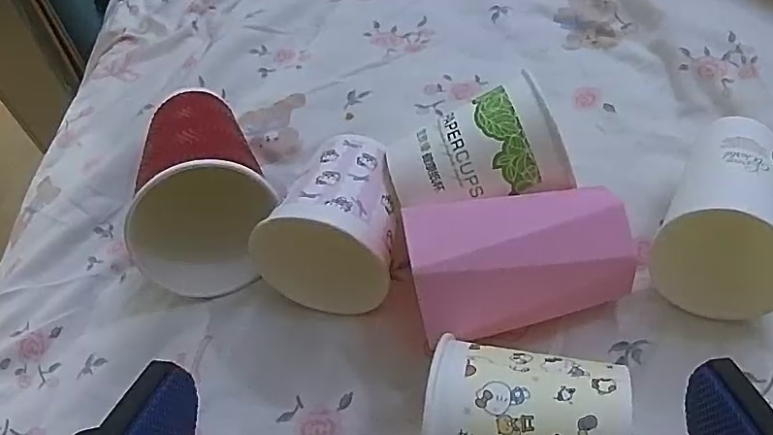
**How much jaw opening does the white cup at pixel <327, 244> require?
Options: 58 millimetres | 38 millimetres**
58 millimetres

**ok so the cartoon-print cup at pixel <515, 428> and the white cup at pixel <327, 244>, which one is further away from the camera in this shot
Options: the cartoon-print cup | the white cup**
the white cup

